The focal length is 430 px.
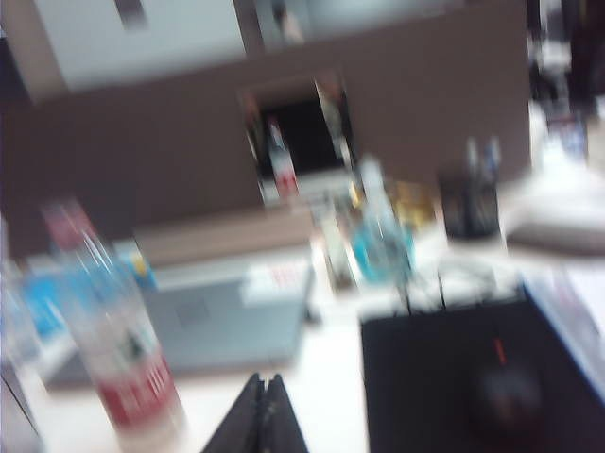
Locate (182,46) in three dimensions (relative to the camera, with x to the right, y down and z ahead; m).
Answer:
(-0.787, -1.126, 2.722)

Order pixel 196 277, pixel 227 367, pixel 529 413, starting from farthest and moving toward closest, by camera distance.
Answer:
pixel 196 277 → pixel 227 367 → pixel 529 413

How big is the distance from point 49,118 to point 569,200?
99.0 centimetres

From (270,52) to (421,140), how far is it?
0.32 metres

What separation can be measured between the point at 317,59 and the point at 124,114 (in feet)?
1.27

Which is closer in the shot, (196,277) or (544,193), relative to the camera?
(196,277)

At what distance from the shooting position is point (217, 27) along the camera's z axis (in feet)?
8.71

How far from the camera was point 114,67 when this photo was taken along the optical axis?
282.2 centimetres

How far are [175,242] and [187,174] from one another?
142 mm

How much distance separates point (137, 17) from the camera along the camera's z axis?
2.68 meters

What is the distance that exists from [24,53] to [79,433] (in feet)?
10.47

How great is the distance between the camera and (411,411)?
15.37 inches

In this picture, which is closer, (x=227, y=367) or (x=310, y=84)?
(x=227, y=367)

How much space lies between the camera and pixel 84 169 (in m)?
0.89

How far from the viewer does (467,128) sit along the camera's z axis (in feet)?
2.59

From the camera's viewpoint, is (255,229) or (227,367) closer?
(227,367)

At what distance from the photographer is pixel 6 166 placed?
90.3cm

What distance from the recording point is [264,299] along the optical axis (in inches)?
23.55

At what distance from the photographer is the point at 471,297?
1.756 feet

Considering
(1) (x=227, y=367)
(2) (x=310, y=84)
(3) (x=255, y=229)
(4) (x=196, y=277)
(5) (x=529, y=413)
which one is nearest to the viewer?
(5) (x=529, y=413)

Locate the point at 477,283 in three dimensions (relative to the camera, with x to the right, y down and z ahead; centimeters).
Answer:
(22.3, 7.7, 56.7)

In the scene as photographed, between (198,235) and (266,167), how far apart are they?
0.20 m

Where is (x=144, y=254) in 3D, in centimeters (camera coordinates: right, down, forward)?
(-34.2, 6.1, 89.9)
